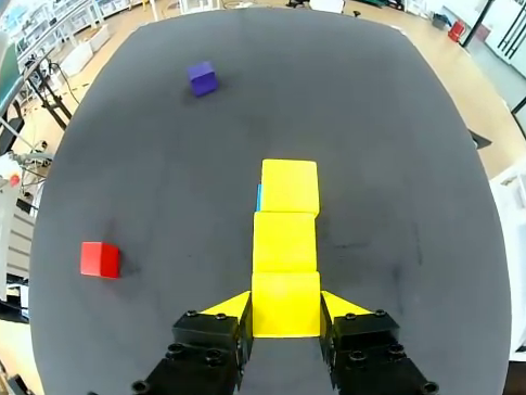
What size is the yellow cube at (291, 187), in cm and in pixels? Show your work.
Actual size ≈ 3.0 cm
Edge pixels: (262, 186), (318, 189)
Size in pixels = √((318 − 262)² + (189 − 186)²) = 56 px
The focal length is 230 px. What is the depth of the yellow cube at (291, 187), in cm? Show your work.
Distance = focal length × actual size ÷ size in pixels = 230 × 3.0 ÷ 56 = 12.3 cm
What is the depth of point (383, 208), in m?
0.221
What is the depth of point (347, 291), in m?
0.190
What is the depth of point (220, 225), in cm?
19.7
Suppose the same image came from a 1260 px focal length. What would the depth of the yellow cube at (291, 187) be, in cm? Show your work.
Distance = focal length × actual size ÷ size in pixels = 1260 × 3.0 ÷ 56 = 67.5 cm
